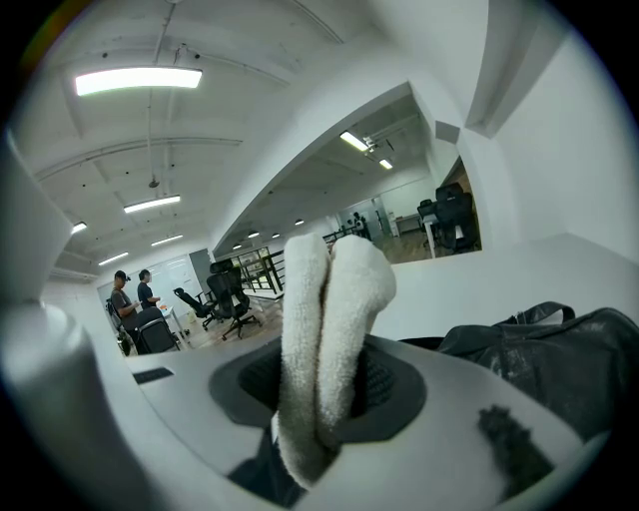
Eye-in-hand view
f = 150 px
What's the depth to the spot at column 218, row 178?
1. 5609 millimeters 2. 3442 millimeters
2
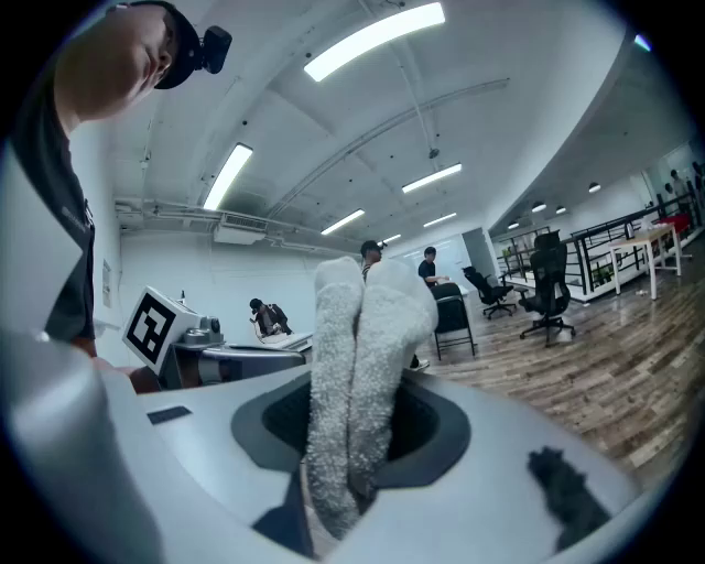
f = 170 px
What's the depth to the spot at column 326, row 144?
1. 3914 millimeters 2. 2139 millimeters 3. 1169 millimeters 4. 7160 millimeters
2
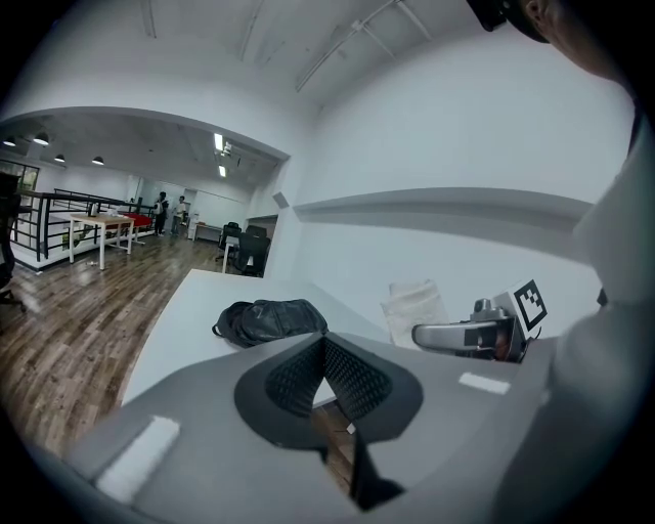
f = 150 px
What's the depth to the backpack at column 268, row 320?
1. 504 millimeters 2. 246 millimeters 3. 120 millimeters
1
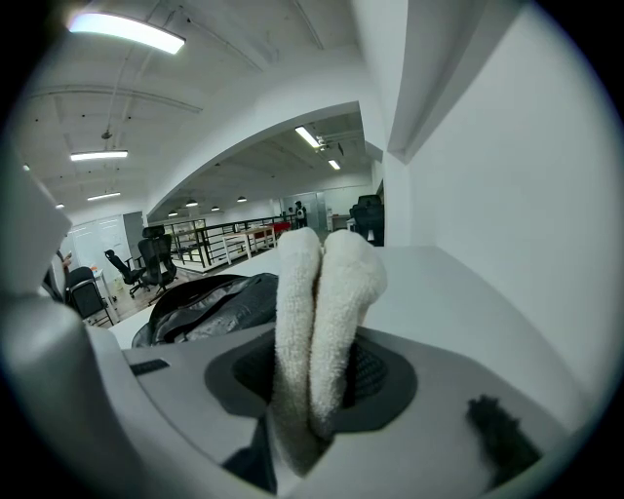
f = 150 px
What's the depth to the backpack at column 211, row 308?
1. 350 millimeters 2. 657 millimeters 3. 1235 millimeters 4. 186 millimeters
4
